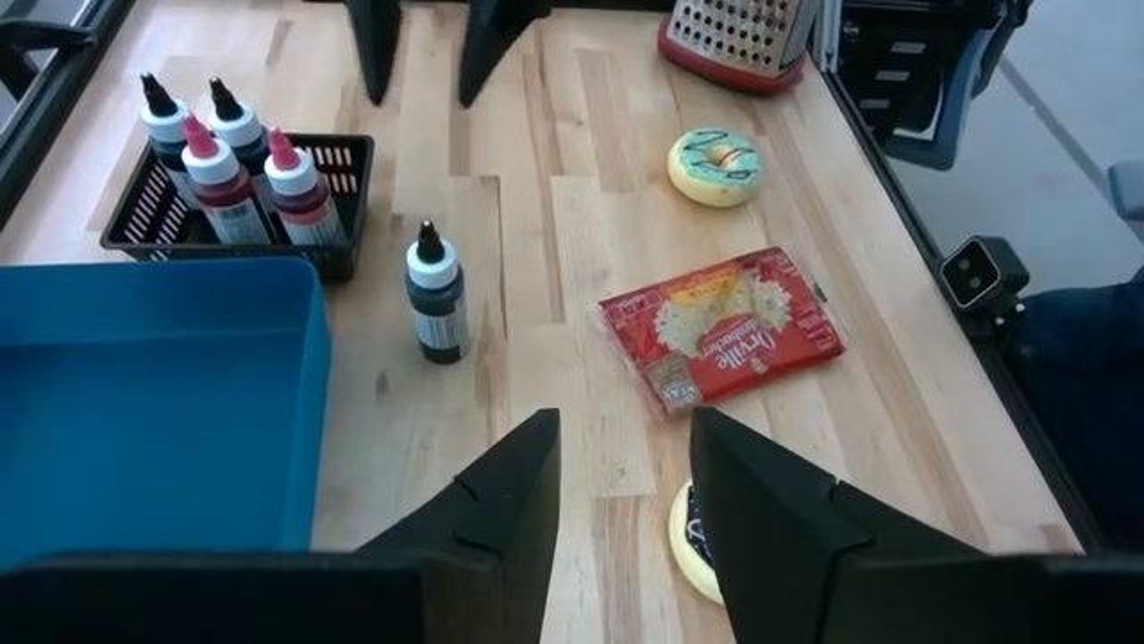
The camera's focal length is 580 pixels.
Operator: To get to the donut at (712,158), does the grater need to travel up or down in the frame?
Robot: down
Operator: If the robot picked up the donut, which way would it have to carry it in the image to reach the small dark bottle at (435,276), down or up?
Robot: down
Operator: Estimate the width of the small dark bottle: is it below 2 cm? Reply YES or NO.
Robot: NO
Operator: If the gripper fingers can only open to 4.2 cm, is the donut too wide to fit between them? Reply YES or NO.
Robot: YES
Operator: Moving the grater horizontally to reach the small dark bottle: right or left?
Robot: left
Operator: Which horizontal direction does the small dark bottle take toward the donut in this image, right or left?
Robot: right
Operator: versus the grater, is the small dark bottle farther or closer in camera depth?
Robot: closer
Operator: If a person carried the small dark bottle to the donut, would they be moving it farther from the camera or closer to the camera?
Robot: farther
